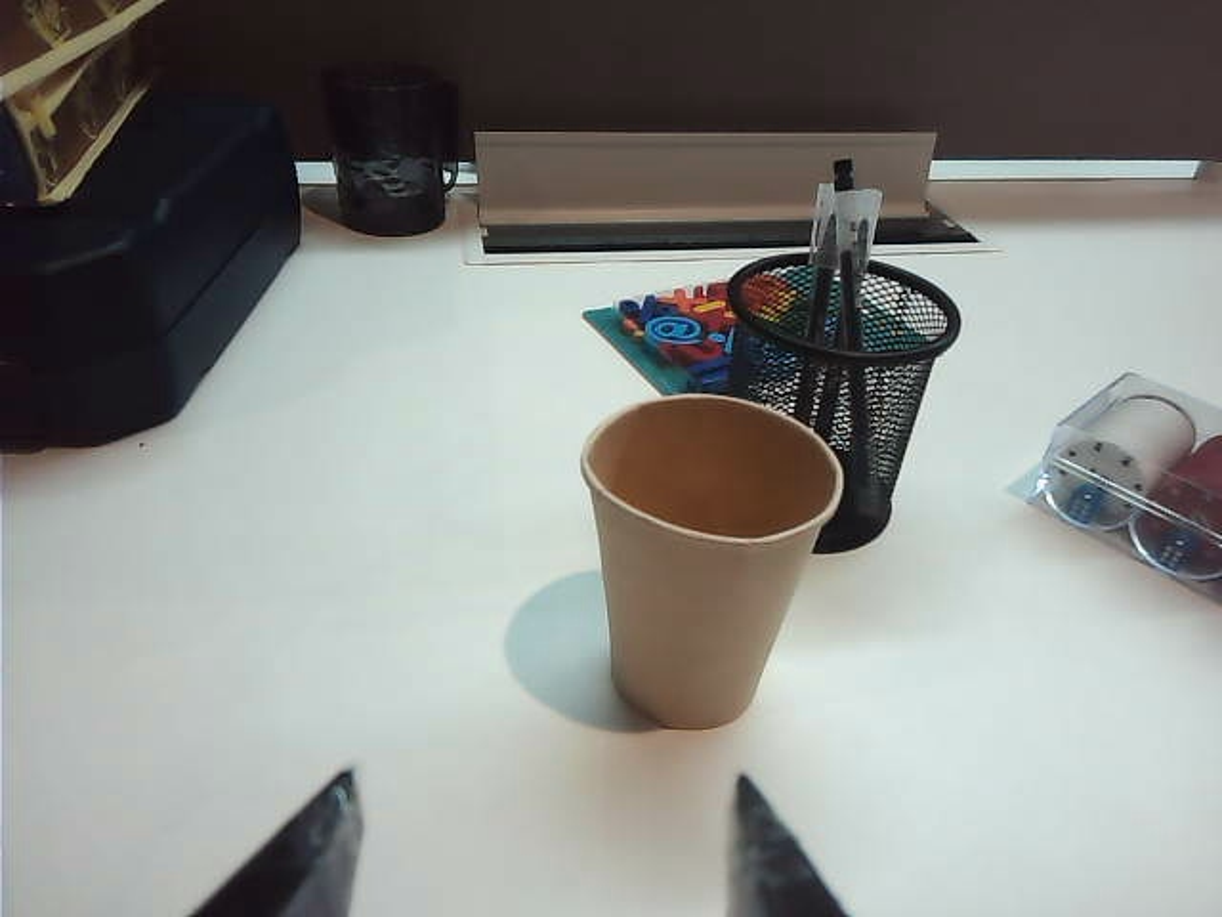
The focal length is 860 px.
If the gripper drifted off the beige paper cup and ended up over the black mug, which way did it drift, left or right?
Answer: left
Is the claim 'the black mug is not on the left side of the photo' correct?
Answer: no
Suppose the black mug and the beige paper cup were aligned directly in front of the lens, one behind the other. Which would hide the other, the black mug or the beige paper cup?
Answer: the beige paper cup
